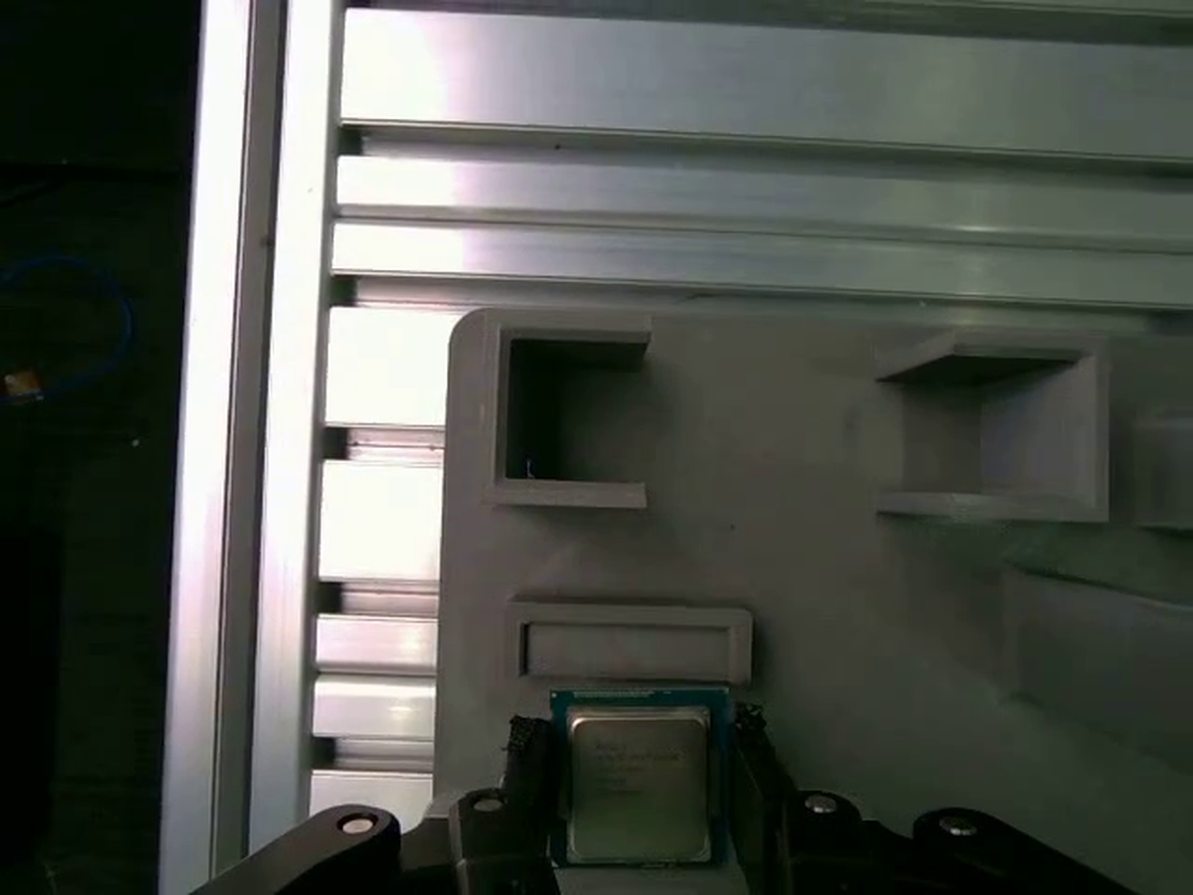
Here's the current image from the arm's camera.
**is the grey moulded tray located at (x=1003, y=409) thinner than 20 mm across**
no

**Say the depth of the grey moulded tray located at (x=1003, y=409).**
175 mm

